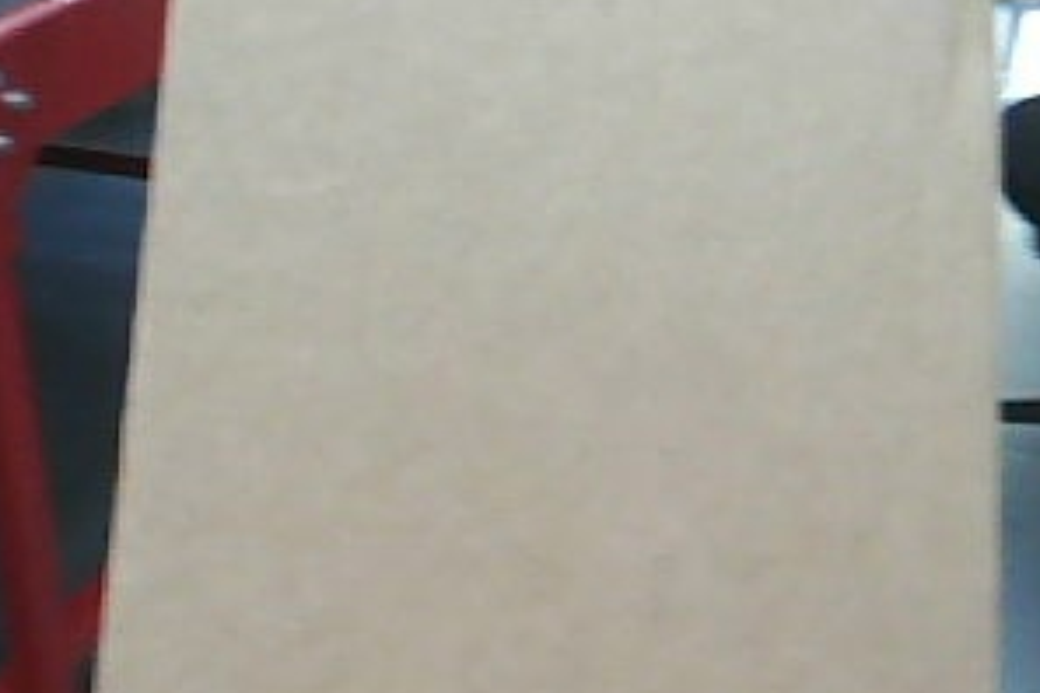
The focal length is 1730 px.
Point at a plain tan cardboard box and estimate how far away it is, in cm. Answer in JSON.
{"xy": [562, 533], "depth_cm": 9.1}
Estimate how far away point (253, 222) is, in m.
0.095
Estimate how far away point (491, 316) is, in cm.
9.4
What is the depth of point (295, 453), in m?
0.092
